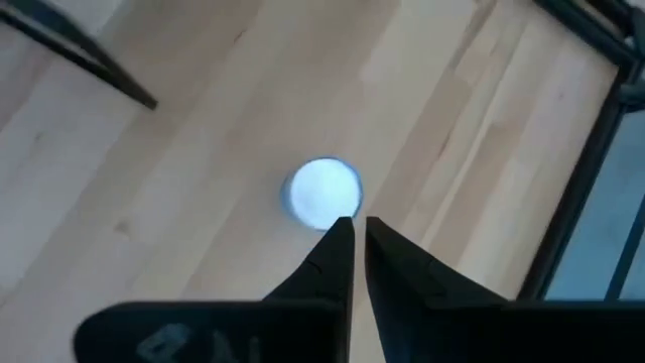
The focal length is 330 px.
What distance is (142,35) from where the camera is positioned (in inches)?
14.15

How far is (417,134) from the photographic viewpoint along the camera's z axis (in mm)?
418

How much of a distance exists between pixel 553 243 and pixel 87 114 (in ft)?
1.939

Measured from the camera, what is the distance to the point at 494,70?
445 millimetres

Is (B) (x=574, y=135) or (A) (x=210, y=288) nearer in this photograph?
(A) (x=210, y=288)

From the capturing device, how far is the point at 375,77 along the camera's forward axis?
0.410 m

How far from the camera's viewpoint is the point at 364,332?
38.8 centimetres

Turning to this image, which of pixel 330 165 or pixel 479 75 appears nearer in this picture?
pixel 330 165

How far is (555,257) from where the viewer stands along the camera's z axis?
1.413 feet

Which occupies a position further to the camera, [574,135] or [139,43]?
[574,135]

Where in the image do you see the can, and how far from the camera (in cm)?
(323, 192), 28.9 cm

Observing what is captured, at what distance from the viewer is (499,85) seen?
1.462 feet

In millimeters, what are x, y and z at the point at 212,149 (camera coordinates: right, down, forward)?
(-123, -34, 367)

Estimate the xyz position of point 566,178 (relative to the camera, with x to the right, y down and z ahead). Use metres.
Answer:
(0.349, -0.002, 0.459)

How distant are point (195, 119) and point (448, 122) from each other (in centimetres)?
31.5

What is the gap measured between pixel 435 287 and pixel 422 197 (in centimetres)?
36.8

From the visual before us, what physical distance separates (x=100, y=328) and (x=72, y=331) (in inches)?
15.73

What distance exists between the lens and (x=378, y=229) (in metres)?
0.094
